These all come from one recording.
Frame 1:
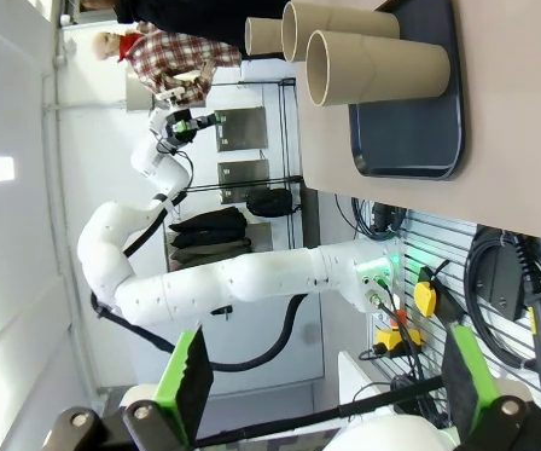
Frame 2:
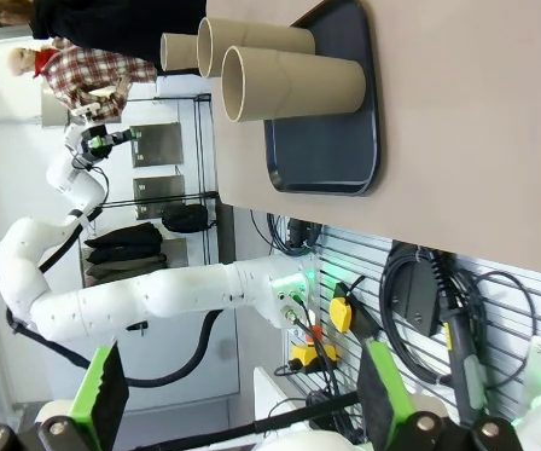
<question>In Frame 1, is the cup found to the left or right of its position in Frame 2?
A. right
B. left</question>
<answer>A</answer>
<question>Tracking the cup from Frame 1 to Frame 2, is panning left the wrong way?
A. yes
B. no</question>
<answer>B</answer>
